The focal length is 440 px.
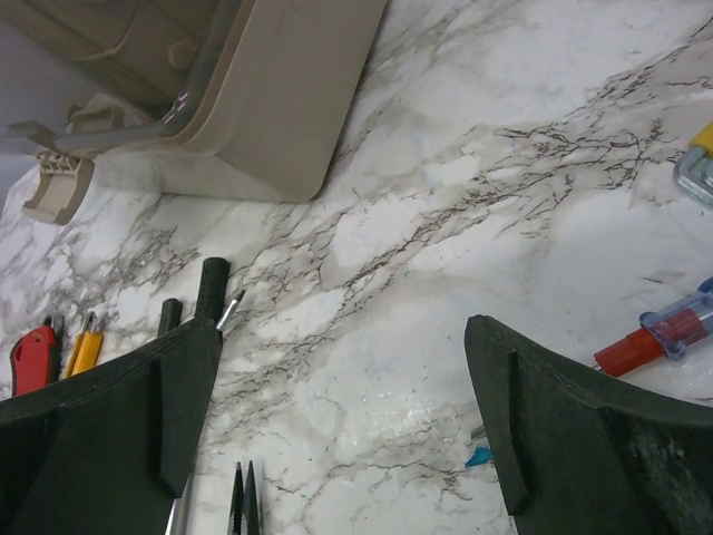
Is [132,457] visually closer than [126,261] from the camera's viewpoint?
Yes

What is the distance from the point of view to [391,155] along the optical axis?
0.935ft

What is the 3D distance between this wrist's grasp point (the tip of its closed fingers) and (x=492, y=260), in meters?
0.109

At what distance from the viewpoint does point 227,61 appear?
0.218 metres

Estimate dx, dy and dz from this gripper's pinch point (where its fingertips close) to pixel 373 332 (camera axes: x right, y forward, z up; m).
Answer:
(0.014, 0.103, -0.016)

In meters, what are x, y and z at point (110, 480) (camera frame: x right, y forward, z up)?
(-0.049, 0.085, -0.041)

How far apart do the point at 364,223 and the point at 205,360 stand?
163 mm

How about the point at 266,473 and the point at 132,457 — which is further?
the point at 266,473

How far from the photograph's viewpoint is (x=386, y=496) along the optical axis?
219mm

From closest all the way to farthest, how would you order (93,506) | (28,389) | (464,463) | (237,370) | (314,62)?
(93,506) → (464,463) → (314,62) → (237,370) → (28,389)

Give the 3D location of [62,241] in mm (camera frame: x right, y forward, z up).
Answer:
(-381, 555, 37)

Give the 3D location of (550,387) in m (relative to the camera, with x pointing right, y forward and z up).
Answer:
(0.038, 0.085, -0.023)

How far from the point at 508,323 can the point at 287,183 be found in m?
0.161

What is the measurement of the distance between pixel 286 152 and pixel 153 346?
0.181 metres

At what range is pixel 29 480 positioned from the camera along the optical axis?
6.4 centimetres

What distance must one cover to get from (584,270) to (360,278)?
12.4 centimetres

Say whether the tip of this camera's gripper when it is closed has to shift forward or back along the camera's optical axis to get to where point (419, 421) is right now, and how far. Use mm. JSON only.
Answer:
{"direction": "forward", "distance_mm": 72}

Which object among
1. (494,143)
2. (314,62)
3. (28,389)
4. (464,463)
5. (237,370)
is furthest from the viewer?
(28,389)

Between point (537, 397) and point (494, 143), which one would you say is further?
point (494, 143)

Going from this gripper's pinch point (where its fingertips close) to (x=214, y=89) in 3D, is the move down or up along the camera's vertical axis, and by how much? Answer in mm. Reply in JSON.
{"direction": "up", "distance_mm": 109}

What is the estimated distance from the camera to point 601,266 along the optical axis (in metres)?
0.195

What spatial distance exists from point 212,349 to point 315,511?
144mm

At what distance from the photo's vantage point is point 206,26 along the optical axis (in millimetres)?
223

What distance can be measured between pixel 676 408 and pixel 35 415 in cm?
10.5

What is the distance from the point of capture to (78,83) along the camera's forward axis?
0.232 m

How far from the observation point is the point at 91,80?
22.2 centimetres

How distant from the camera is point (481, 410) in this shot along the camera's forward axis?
0.436ft
